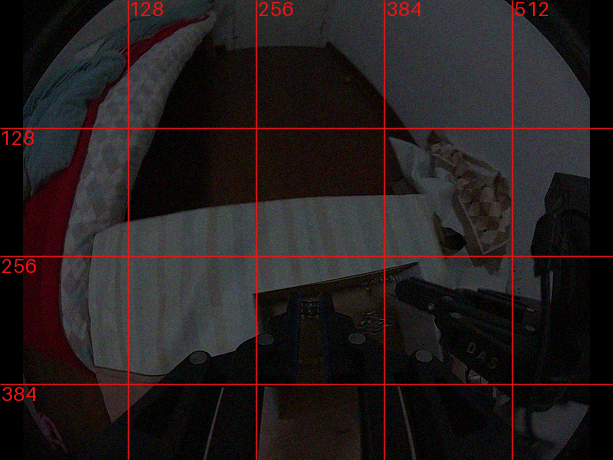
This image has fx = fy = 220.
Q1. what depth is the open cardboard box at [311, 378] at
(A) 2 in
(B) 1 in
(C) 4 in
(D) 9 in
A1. (D) 9 in

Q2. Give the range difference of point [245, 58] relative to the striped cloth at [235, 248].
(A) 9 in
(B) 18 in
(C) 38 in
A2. (C) 38 in

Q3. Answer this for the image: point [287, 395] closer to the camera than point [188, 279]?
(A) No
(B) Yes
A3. (B) Yes

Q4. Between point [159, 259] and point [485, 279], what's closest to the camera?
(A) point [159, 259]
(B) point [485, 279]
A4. (A) point [159, 259]

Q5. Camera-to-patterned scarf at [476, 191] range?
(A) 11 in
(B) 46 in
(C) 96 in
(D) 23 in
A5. (D) 23 in

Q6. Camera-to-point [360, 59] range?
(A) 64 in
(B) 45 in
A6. (B) 45 in

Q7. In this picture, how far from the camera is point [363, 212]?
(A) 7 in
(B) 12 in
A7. (B) 12 in

